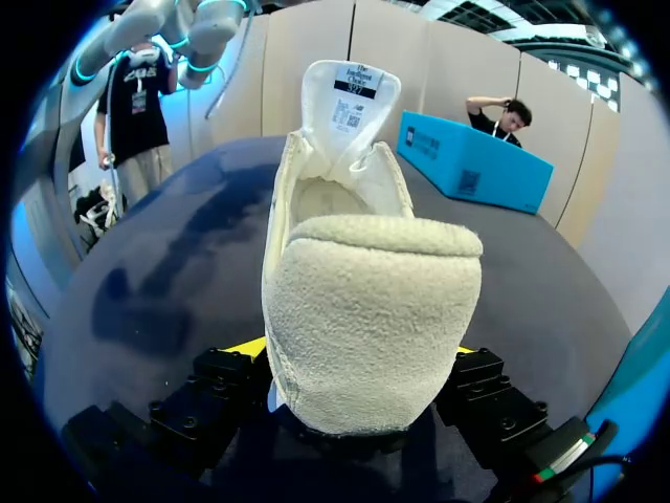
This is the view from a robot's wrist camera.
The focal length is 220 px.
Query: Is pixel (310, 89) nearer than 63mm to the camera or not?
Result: no
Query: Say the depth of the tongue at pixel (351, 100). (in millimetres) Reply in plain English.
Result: The camera sees the tongue at pixel (351, 100) at a depth of 134mm.
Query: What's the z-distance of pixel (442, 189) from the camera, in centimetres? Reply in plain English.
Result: Pixel (442, 189) sits 38.7cm from the camera.
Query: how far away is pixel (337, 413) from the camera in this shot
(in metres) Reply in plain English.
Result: Pixel (337, 413) has a depth from the camera of 0.062m.
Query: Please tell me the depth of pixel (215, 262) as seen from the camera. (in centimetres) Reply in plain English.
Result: The distance between the lens and pixel (215, 262) is 19.1cm.
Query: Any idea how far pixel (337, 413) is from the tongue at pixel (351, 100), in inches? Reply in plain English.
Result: The straight-line distance between pixel (337, 413) and the tongue at pixel (351, 100) is 7.3in.
